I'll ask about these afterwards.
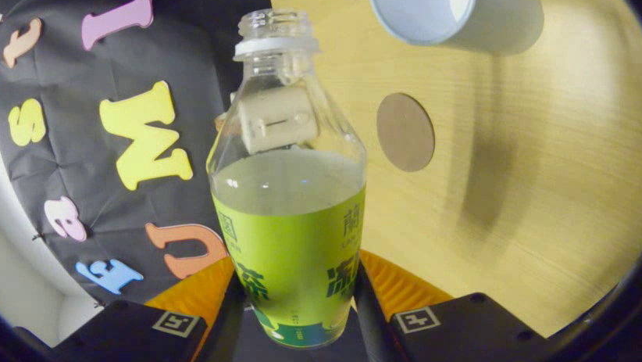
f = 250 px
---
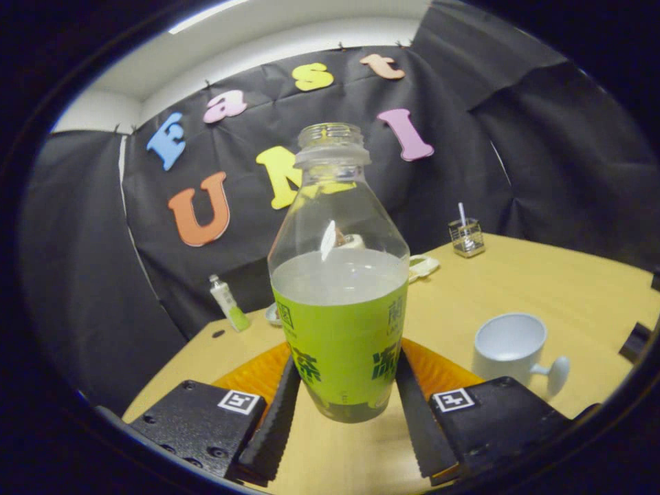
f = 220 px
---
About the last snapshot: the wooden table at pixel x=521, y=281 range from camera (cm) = 31
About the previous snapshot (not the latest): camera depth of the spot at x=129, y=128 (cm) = 57
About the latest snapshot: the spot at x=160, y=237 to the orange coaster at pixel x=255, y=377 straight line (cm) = 96
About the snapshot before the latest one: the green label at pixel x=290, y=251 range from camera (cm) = 9
